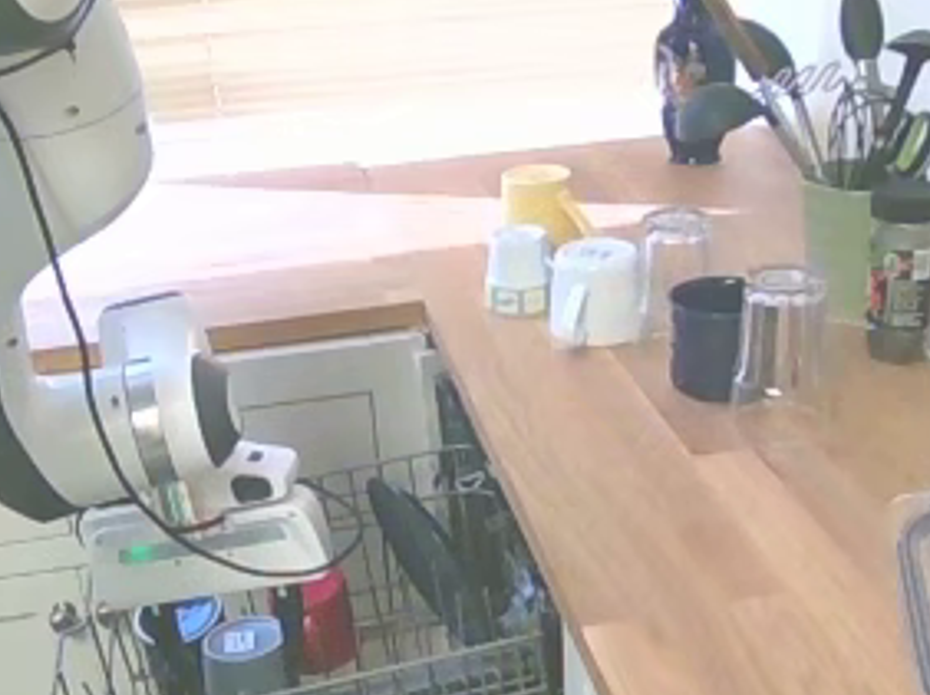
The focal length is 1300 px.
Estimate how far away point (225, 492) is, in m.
1.026
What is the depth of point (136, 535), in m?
1.060
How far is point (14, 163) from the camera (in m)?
0.777
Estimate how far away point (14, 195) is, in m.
0.791
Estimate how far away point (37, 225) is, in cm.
80.4
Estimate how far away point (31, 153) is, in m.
0.771
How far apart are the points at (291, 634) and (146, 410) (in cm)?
27.3
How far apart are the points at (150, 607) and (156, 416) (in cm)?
24.8
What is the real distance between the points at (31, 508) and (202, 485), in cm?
14.5
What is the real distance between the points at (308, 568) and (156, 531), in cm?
12.7
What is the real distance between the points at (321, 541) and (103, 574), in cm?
18.6
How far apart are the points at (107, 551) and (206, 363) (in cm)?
22.3
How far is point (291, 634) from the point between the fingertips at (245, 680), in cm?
6.9
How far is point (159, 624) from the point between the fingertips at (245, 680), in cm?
8.9
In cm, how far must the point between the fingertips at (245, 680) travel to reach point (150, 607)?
10.5
